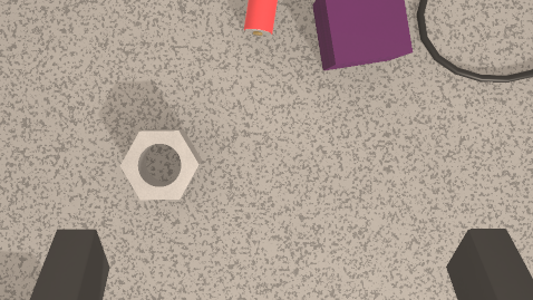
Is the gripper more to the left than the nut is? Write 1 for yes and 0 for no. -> 0
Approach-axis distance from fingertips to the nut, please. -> 8.3 cm
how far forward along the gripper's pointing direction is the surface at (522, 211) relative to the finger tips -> 7.7 cm
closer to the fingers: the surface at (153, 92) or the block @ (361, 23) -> the block @ (361, 23)
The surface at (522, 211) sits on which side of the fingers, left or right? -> right
